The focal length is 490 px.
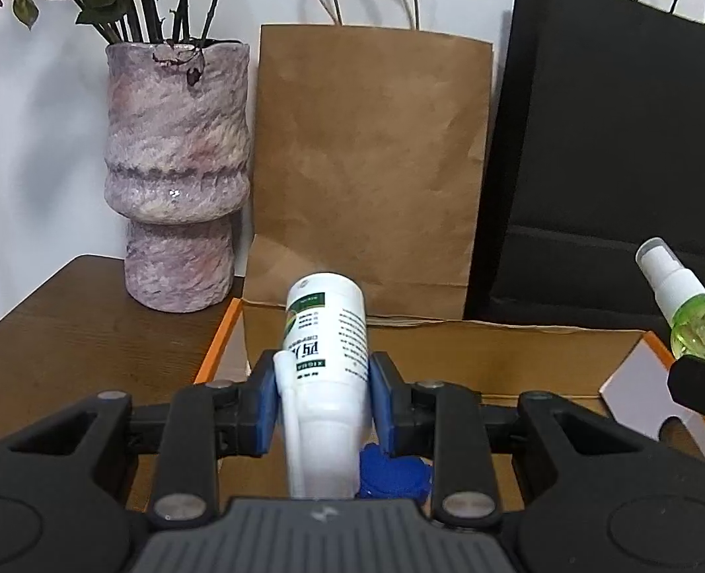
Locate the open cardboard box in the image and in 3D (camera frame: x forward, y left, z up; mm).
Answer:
[541, 356], at (363, -147, -56)

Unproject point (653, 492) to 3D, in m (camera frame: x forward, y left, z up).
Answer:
(0.059, -0.045, -0.032)

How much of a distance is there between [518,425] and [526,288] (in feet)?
1.051

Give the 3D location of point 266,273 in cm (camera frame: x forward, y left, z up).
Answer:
(45.8, 8.0, 1.1)

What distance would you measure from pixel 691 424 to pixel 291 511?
1.092ft

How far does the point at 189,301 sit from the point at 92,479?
387 millimetres

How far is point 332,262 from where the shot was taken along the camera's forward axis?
44.5 centimetres

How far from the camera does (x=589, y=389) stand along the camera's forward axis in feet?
1.251

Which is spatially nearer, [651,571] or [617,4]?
[651,571]

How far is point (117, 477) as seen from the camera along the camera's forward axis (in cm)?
7.7

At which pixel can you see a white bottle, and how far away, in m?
(326, 382), 0.134 m

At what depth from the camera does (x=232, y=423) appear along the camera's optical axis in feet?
0.328

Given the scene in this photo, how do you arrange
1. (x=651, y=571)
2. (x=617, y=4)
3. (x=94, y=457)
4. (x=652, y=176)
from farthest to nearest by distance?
(x=652, y=176)
(x=617, y=4)
(x=94, y=457)
(x=651, y=571)

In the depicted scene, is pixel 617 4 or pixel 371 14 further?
pixel 371 14

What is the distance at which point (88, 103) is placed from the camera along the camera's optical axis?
46.2 cm

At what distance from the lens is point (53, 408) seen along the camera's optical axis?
302mm

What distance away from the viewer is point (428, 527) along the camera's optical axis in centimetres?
5.9

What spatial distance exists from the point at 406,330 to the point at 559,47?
24.0 cm

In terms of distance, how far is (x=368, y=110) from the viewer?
0.393m
